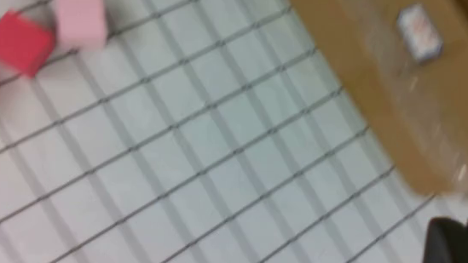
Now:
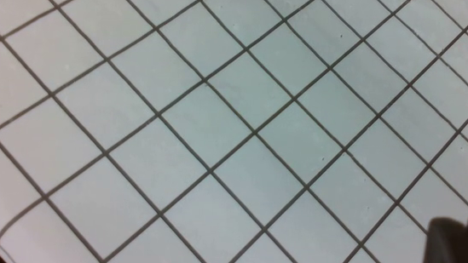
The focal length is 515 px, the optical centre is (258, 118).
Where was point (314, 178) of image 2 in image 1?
out of view
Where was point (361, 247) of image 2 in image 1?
out of view
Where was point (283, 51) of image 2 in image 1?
[151, 226]
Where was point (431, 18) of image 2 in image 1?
[297, 203]
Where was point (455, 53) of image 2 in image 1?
[306, 239]
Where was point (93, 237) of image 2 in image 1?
out of view
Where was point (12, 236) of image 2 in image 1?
out of view
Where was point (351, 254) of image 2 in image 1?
out of view
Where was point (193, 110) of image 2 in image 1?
out of view
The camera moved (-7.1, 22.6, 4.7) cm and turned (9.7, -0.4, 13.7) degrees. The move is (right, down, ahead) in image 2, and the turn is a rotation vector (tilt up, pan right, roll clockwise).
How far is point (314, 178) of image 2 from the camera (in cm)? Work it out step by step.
Match in image 1: out of view, so can't triangulate
Depth ≈ 33.0 cm
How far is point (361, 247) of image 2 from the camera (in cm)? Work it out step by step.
Match in image 1: out of view, so can't triangulate
Depth ≈ 32.1 cm
